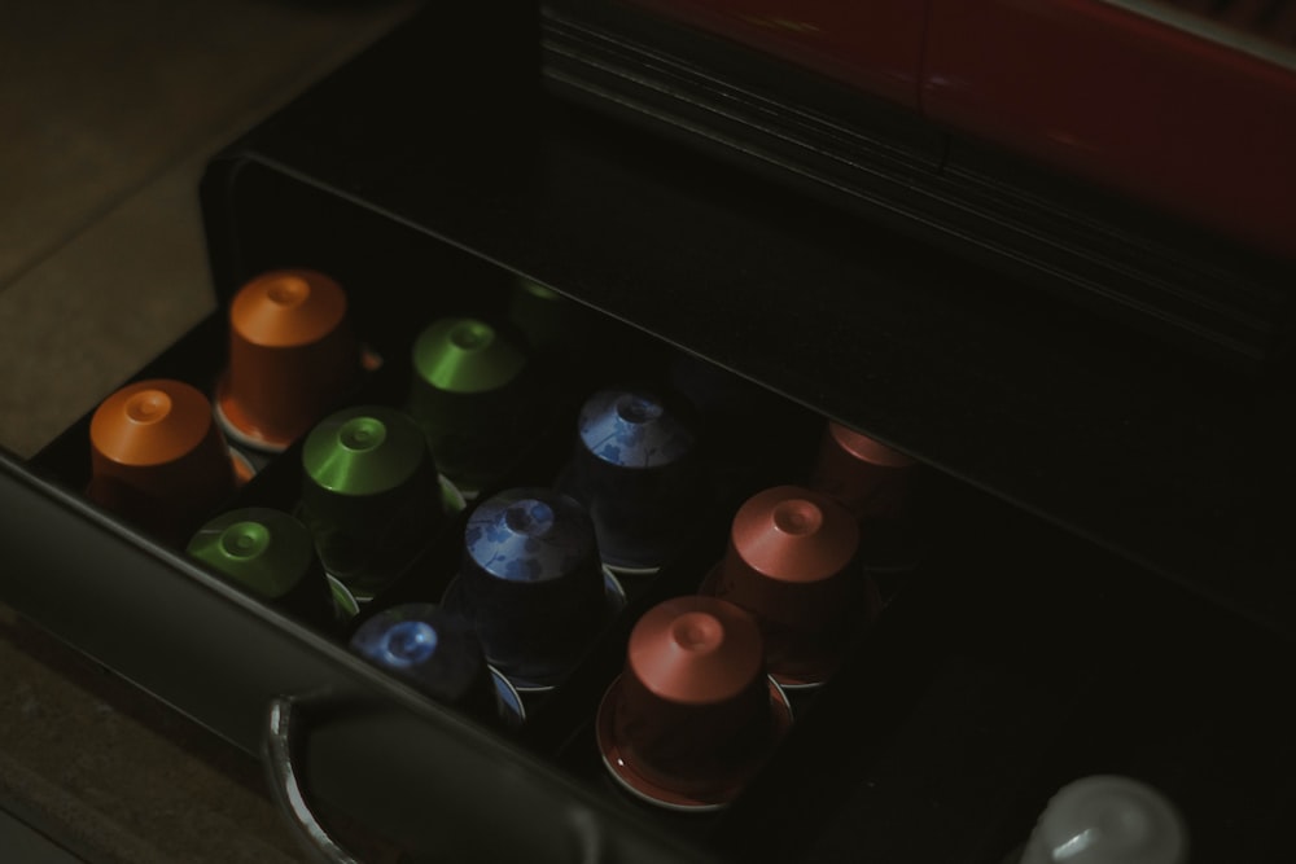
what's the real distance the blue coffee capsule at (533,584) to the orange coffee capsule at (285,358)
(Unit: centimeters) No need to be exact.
8 centimeters

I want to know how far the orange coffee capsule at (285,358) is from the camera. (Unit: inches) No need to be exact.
21 inches

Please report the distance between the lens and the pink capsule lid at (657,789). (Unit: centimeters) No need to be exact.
48 centimeters

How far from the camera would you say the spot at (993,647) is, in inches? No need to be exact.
20 inches

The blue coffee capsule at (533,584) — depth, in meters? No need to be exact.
0.48 meters

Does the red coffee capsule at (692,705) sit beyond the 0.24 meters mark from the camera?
Yes

